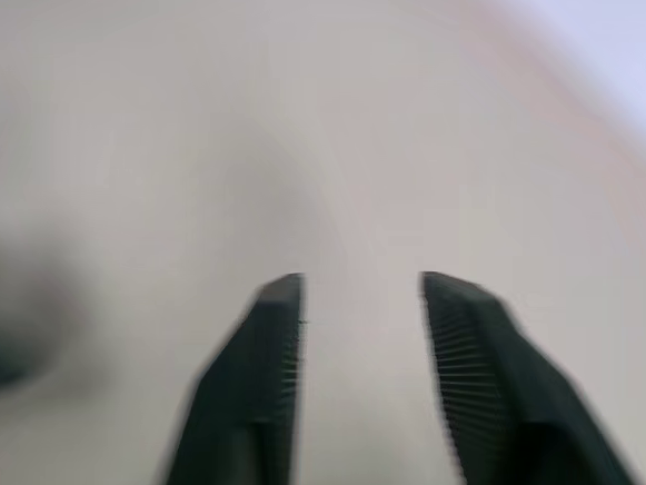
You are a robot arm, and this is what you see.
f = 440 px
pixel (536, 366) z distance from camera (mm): 66
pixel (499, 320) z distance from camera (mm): 73
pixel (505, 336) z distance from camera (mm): 70
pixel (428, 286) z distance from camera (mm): 96
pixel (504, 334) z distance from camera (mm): 70
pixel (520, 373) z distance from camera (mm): 65
